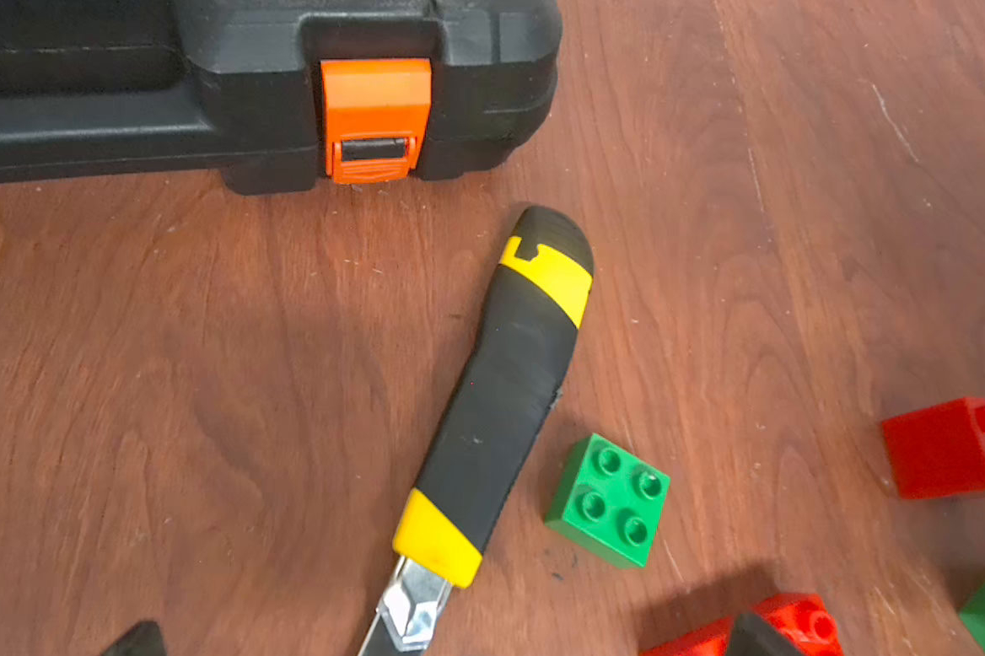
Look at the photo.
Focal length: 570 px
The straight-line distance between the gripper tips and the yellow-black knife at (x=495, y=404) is 0.110 m.
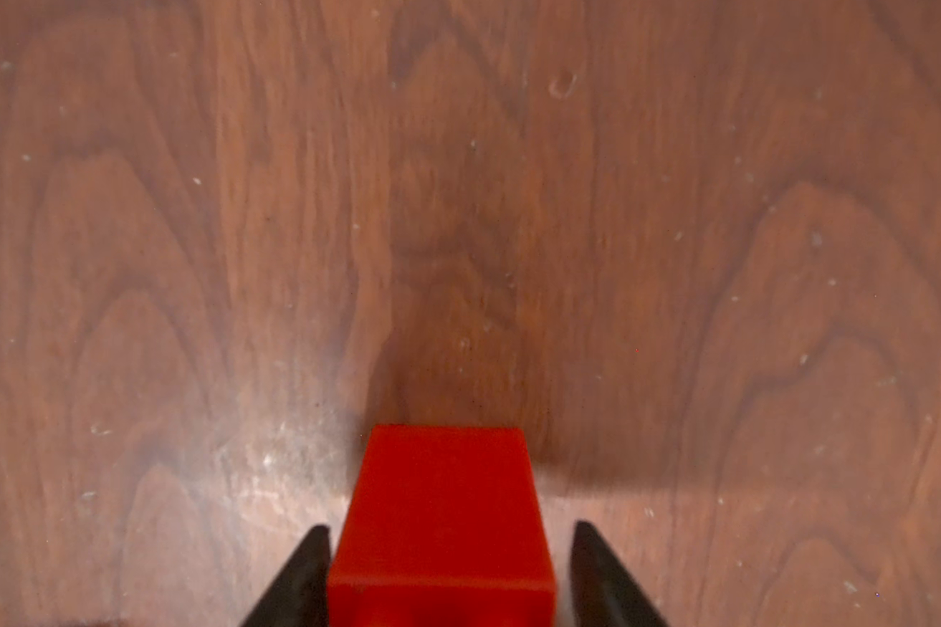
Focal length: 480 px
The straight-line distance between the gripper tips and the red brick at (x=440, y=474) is 0.018 m.
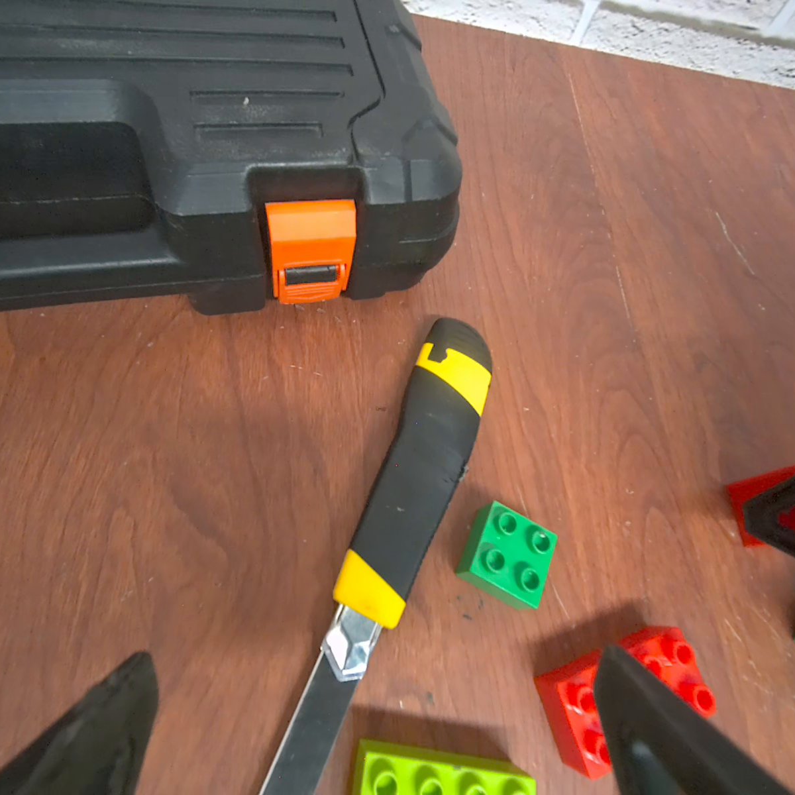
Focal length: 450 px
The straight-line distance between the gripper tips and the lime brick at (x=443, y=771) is 0.096 m.
